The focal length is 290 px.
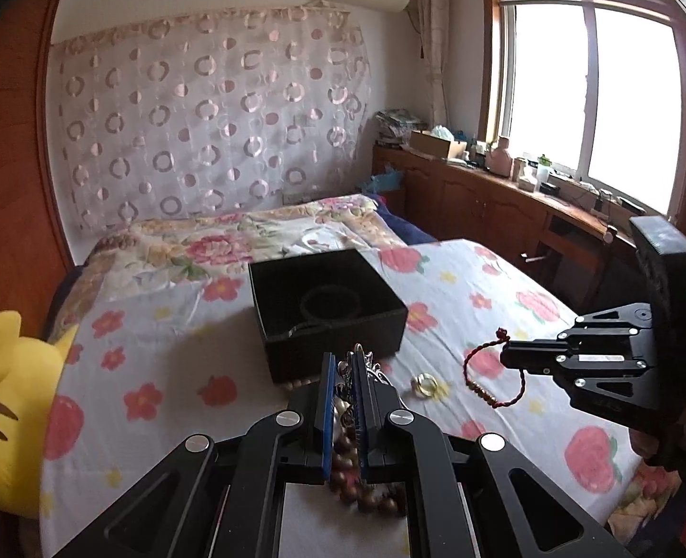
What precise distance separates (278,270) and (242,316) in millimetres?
68

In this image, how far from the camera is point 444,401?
0.235 metres

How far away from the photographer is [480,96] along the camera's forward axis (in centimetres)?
162.1

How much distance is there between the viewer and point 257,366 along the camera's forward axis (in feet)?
0.861

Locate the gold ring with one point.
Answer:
(424, 384)

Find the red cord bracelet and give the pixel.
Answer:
[487,378]

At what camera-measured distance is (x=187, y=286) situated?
36.3 centimetres

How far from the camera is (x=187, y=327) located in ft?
0.980

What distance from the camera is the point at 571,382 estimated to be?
132 millimetres

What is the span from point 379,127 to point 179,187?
5.198 ft

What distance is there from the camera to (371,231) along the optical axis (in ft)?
3.979

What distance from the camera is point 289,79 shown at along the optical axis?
1669 millimetres

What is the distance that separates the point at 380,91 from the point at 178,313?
7.646 feet

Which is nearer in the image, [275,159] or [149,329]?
[149,329]

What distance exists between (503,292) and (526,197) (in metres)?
1.108

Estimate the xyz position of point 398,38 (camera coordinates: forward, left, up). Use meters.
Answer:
(1.771, -0.450, 1.969)

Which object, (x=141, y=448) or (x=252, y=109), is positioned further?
(x=252, y=109)

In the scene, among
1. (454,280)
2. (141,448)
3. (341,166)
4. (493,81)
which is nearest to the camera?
(141,448)

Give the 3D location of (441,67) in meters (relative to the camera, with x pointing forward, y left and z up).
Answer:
(1.704, -0.739, 1.601)

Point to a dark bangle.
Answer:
[330,302]
